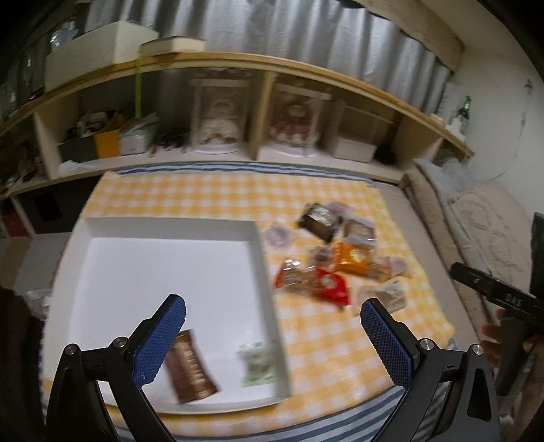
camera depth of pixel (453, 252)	47.1 centimeters
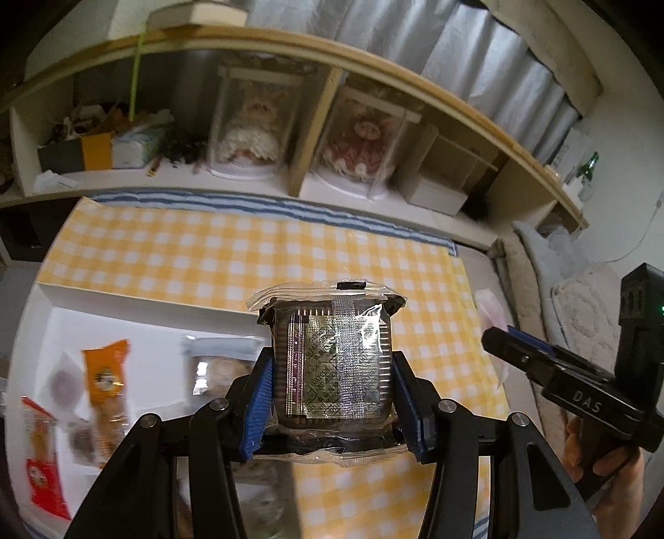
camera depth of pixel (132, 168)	34.7 centimeters
